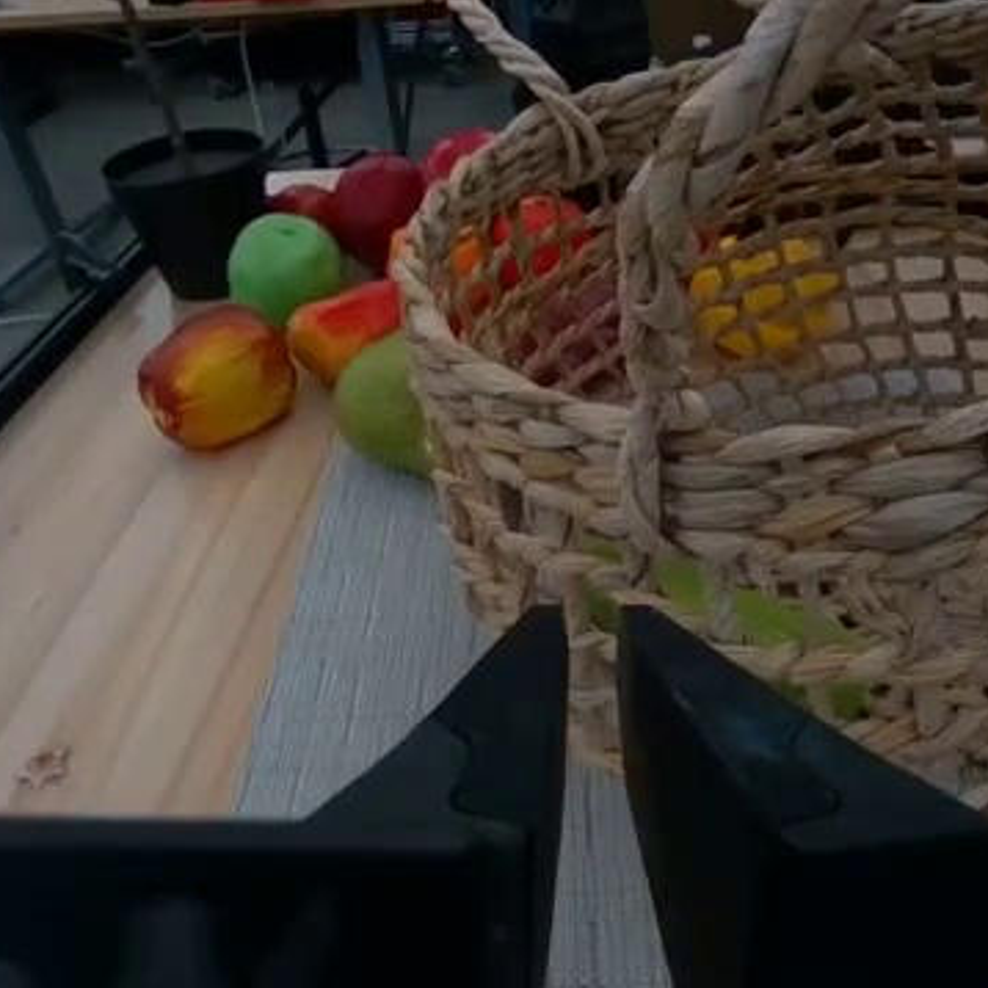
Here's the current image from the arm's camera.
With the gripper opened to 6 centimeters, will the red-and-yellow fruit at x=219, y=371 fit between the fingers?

No

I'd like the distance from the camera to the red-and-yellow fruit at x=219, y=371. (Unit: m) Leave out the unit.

0.510

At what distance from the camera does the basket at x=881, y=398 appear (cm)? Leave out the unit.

43.8

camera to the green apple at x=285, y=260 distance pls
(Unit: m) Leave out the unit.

0.601

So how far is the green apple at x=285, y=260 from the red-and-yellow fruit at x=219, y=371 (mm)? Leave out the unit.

127

